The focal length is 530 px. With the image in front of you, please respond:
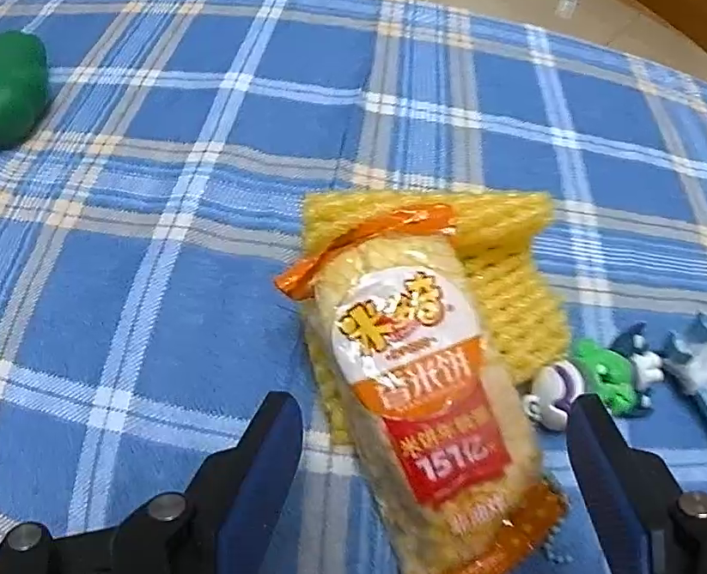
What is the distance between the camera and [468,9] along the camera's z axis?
1.359m

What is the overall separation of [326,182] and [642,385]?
129mm

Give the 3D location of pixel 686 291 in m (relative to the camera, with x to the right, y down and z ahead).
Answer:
(0.129, 0.003, 0.177)

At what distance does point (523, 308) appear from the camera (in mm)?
152

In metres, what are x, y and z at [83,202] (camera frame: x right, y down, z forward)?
(-0.103, -0.030, 0.180)

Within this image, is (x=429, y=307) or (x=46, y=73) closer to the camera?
(x=429, y=307)

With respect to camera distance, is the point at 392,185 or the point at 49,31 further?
the point at 49,31

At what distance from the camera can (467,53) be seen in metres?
0.249

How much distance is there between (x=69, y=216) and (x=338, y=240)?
11.4cm

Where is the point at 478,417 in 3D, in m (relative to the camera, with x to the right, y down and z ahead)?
(0.028, 0.031, 0.118)

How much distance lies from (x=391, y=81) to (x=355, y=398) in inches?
6.40

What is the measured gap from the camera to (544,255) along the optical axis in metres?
0.182

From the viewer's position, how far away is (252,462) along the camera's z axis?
3.63 inches

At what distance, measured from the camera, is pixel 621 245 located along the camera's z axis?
0.187m

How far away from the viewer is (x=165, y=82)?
0.220m

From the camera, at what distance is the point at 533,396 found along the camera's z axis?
5.54 inches

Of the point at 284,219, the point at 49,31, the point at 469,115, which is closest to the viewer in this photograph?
the point at 284,219

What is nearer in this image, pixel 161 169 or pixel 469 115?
pixel 161 169

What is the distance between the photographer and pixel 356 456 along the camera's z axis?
14.0 cm

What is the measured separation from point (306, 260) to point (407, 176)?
0.268 ft

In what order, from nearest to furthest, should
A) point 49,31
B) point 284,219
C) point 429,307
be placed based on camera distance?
1. point 429,307
2. point 284,219
3. point 49,31

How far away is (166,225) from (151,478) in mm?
86

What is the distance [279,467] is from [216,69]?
19.1 centimetres
